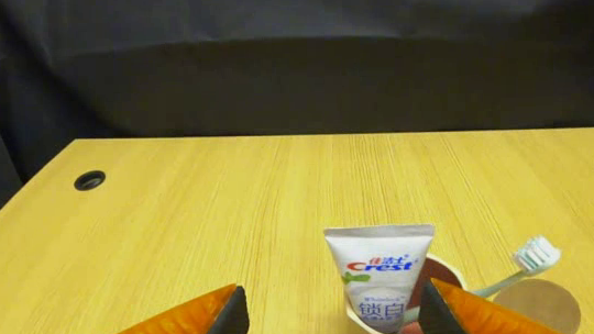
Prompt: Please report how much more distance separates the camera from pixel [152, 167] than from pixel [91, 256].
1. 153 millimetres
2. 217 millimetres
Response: 1

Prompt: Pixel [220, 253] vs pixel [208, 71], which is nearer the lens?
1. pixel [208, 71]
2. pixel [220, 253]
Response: 2

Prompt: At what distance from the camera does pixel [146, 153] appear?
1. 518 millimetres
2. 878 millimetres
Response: 1

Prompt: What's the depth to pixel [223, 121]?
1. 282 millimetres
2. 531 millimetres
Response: 2

